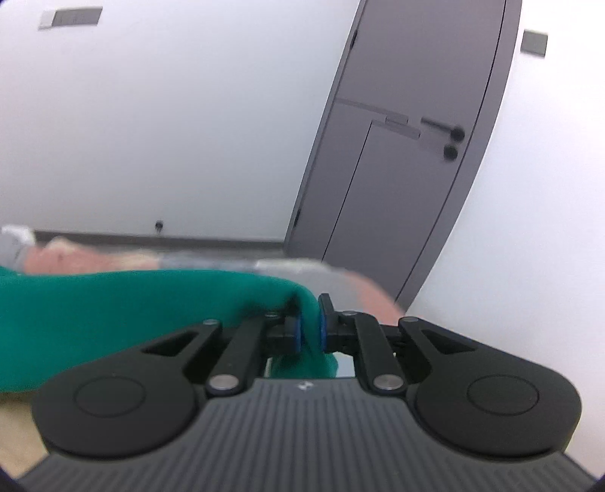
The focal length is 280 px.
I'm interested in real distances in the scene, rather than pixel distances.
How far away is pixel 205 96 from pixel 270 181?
23.96 inches

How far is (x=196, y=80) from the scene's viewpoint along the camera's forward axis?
112.8cm

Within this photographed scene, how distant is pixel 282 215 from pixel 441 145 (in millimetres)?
1075

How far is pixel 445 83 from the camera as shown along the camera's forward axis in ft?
2.71

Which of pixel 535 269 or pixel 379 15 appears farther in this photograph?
pixel 379 15

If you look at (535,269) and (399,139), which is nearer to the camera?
(535,269)

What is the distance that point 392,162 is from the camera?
1.08 metres

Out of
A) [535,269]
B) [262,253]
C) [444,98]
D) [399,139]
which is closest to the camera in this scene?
[535,269]

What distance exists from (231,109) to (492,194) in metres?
1.22

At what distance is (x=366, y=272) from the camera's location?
1.21m

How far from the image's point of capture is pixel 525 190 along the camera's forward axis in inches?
23.43

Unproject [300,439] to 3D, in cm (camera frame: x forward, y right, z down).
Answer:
(4.3, -0.2, 3.7)

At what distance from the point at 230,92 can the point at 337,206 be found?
0.80m

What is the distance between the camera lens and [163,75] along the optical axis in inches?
41.01

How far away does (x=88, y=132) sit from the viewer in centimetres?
99.5

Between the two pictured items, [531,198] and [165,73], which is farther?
[165,73]

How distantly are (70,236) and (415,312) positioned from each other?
5.832 feet

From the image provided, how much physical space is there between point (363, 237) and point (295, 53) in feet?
3.32

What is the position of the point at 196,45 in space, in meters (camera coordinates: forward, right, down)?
(1.029, -0.535, -0.924)

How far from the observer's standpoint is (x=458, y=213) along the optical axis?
32.44 inches

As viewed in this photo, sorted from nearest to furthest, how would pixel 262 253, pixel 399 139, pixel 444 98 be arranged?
pixel 444 98
pixel 399 139
pixel 262 253

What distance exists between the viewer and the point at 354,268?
1268mm

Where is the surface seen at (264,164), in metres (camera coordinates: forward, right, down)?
(1.513, -0.242, -0.412)
